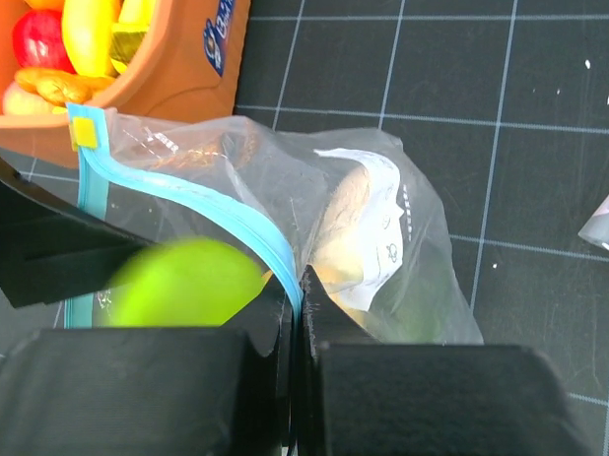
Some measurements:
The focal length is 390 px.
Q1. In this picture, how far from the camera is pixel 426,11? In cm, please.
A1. 38.4 centimetres

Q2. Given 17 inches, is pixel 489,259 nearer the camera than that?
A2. yep

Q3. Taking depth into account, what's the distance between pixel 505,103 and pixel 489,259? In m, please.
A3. 0.143 metres

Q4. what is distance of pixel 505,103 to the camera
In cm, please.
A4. 34.7 centimetres

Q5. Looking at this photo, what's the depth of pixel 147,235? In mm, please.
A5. 195 millimetres

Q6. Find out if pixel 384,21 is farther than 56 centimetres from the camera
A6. nope

